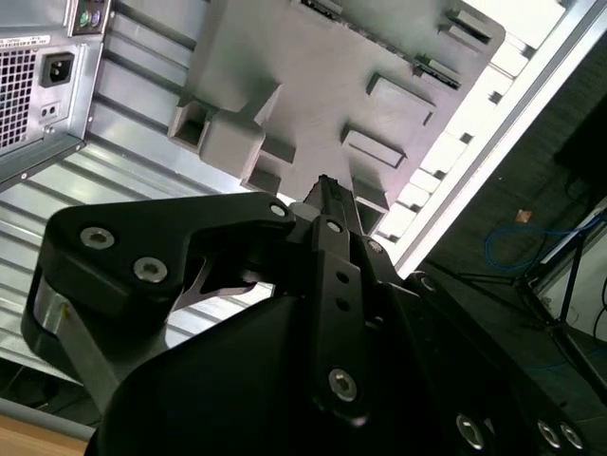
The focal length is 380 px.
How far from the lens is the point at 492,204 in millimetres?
1224

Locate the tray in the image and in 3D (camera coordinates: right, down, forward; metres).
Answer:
(313, 76), at (0.009, -0.122, 0.309)

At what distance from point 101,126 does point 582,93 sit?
48.30 inches

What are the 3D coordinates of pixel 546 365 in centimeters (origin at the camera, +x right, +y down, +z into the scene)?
(102.5, 58.8, 155.7)

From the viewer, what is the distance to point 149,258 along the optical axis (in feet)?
0.258

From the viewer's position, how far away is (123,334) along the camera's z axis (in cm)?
7.4

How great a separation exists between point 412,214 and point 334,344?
0.319 metres

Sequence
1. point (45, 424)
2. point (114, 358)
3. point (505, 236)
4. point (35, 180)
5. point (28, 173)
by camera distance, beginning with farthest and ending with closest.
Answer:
1. point (505, 236)
2. point (45, 424)
3. point (35, 180)
4. point (28, 173)
5. point (114, 358)

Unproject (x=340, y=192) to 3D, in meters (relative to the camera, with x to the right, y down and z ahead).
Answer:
(0.016, -0.014, 0.162)

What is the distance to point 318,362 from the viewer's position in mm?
68

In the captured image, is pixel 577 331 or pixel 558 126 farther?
pixel 577 331

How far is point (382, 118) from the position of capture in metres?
0.322

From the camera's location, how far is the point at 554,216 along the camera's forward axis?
122.3 cm

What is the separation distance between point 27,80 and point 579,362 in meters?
1.251

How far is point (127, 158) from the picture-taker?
0.361m

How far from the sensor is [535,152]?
3.711 ft

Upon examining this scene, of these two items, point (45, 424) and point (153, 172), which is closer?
point (153, 172)

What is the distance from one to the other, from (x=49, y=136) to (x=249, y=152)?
22.2 cm
